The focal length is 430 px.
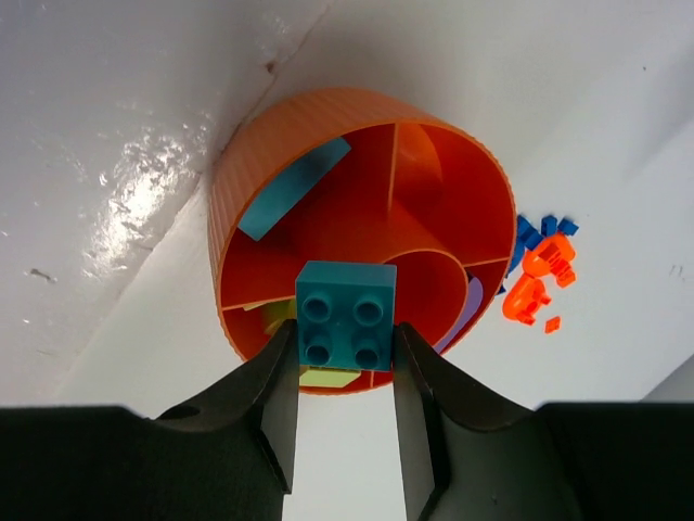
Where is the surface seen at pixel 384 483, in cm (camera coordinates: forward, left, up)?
(49.2, -3.4, -25.2)

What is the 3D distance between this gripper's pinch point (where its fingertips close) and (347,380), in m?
0.082

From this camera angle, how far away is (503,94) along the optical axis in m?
0.277

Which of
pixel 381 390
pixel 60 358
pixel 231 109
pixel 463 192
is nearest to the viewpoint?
pixel 231 109

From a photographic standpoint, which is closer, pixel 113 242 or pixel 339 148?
pixel 339 148

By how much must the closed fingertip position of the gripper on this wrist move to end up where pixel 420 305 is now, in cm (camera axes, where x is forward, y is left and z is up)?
(5.7, -3.4, 0.3)

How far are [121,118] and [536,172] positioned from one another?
277 millimetres

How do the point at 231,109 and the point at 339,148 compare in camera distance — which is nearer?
the point at 339,148

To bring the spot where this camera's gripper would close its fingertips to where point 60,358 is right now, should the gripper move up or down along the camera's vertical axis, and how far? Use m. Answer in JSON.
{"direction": "down", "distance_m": 0.036}

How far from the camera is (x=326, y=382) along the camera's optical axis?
218 millimetres

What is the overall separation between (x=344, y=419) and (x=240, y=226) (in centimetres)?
26.4

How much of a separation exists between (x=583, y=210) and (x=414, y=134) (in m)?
0.208

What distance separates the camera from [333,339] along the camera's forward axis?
0.466ft

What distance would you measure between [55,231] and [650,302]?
1.873ft

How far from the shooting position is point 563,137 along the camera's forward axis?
1.031 ft

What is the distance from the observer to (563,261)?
14.77 inches

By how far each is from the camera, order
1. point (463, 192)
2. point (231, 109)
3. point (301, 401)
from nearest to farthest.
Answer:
point (231, 109) < point (463, 192) < point (301, 401)

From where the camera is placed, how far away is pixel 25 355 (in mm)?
250

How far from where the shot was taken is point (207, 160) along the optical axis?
228 millimetres

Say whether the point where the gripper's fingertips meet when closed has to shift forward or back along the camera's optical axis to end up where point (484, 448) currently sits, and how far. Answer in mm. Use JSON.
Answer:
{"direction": "back", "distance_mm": 101}

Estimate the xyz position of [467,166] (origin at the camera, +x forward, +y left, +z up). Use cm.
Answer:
(21.9, -5.8, 5.1)

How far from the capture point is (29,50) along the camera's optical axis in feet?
0.584

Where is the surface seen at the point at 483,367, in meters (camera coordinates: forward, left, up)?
(0.438, -0.132, -0.104)

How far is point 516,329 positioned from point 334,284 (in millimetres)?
337

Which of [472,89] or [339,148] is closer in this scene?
[339,148]

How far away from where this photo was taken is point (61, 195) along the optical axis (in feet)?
0.693

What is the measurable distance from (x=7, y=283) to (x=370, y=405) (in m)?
0.294
